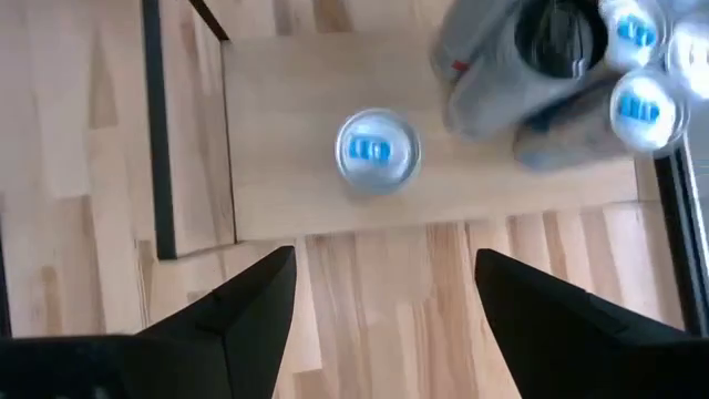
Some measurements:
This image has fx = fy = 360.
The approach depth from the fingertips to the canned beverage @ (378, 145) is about 12.6 cm.
